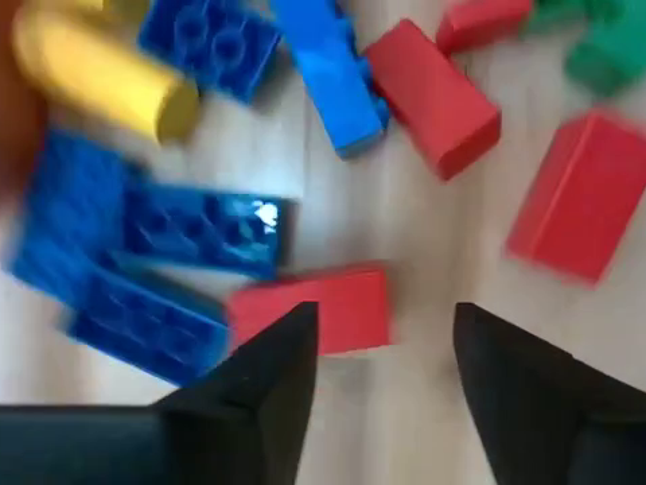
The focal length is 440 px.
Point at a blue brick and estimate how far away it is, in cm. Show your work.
Pixel: (201, 228)
Opposite edges: (124, 220), (283, 239)
Size in pixels = √((283 − 124)² + (239 − 220)²) = 160 px
True size ≈ 6.5 cm
Distance = focal length × true size / size in pixels = 440 × 6.5 / 160 = 17.9 cm
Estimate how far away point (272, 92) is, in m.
0.187
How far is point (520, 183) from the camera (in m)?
0.185
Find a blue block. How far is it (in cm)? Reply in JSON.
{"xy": [162, 332], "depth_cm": 17.8}
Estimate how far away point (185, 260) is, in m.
0.175
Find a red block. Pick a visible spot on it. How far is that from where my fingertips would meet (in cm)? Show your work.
Where the fingertips would meet: at (390, 322), depth ≈ 11.0 cm
Red block: at (446, 112), depth ≈ 16.4 cm
Ahead = object depth − fingertip depth = 16.4 − 11.0 = 5.4 cm
Right of the fingertips ≈ 2.6 cm
Down from the fingertips ≈ -6.9 cm
Total distance = √(ahead² + right² + down²) = √(5.4² + 2.6² + (-6.9)²) = 9.1 cm
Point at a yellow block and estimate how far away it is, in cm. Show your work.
Pixel: (90, 69)
Opposite edges: (85, 110), (119, 42)
Size in pixels = √((119 − 85)² + (110 − 42)²) = 76 px
True size ≈ 2.9 cm
Distance = focal length × true size / size in pixels = 440 × 2.9 / 76 = 16.8 cm
